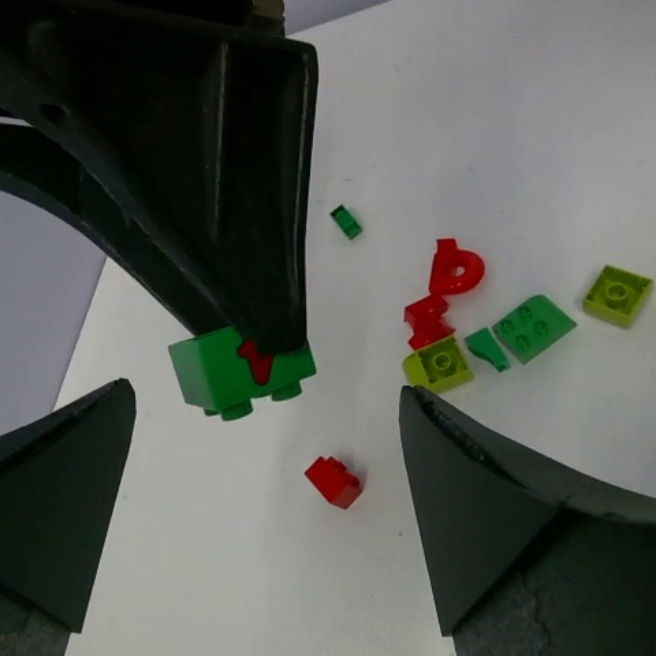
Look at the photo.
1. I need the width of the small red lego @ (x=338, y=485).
1.0 inches
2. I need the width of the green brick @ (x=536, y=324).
1.8 inches
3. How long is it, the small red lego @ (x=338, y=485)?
1.6 inches
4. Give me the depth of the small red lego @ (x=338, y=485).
15.1 inches
